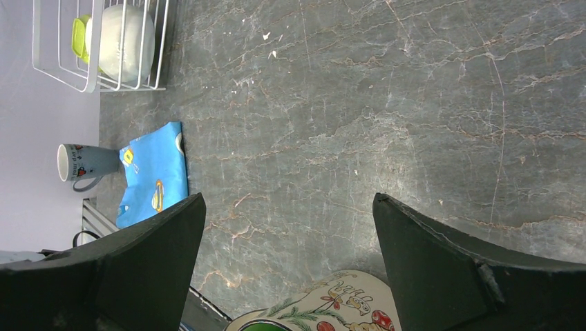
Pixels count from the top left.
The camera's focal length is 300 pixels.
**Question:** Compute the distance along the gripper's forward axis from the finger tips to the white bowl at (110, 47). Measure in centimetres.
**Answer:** 30.6

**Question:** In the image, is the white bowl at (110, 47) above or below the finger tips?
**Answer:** above

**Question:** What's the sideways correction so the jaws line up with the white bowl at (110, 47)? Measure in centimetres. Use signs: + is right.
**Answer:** -24.9

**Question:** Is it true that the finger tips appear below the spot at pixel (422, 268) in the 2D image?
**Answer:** no

